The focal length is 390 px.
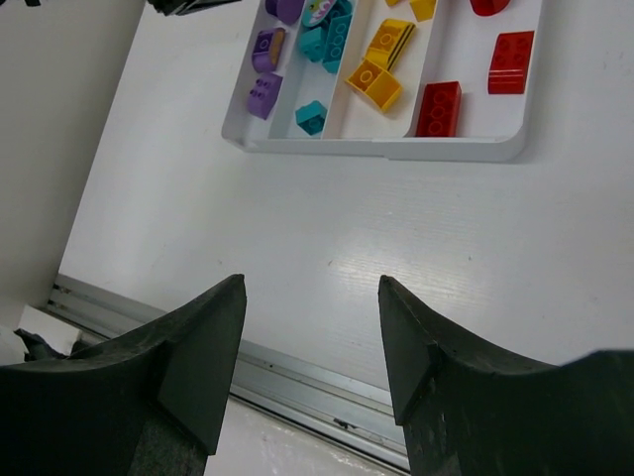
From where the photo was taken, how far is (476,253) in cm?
35.4

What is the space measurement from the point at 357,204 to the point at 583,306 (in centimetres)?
22.8

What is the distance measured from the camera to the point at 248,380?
45.8 centimetres

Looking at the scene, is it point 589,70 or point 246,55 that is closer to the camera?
point 589,70

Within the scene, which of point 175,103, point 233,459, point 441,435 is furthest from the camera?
point 175,103

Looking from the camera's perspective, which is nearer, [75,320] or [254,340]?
[254,340]

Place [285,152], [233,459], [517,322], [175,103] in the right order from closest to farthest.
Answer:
[517,322] → [233,459] → [285,152] → [175,103]

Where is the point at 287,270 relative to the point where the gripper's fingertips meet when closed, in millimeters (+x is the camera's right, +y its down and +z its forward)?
(-38, 22, 304)

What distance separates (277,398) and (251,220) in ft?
0.705

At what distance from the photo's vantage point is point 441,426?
0.068 m

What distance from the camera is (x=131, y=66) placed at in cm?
74.2

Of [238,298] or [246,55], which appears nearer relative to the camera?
[238,298]

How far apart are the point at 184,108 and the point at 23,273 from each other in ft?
1.408

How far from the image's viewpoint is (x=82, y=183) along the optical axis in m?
0.766

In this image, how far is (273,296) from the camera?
0.454 m

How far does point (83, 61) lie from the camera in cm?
74.5

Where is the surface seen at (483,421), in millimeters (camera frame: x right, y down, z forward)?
(23, 27, 55)

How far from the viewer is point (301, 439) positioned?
39.0 centimetres

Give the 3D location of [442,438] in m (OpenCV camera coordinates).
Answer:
(0.021, 0.036, 0.069)

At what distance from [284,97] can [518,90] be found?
0.268 meters

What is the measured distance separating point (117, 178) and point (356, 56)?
469 mm

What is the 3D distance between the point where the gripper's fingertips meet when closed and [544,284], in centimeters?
25.7

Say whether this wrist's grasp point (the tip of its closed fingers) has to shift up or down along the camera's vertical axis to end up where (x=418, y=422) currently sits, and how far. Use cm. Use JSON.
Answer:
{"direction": "down", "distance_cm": 2.2}

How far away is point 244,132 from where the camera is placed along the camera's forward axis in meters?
0.534

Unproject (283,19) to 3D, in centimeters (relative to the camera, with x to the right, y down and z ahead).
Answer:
(-5.8, -29.6, 52.9)

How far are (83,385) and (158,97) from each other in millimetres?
717

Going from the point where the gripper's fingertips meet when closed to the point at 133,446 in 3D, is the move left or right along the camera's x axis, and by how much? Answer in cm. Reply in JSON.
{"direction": "left", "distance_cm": 2.8}
